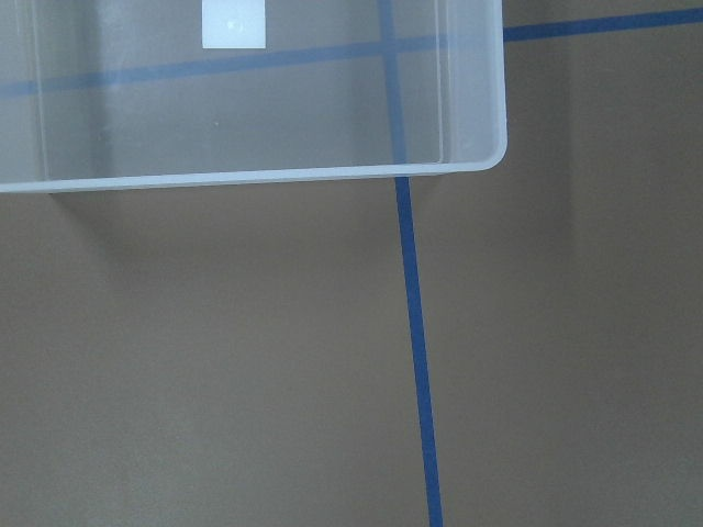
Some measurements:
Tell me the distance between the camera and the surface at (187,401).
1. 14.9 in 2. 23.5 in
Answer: 1
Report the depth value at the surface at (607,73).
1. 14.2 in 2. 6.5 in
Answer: 1
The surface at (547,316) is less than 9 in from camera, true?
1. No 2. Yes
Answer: 1
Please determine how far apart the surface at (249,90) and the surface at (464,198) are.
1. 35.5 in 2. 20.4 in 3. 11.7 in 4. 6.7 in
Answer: 4
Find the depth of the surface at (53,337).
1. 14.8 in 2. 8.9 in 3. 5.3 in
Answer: 1
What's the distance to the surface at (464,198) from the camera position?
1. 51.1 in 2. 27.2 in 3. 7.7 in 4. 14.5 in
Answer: 4
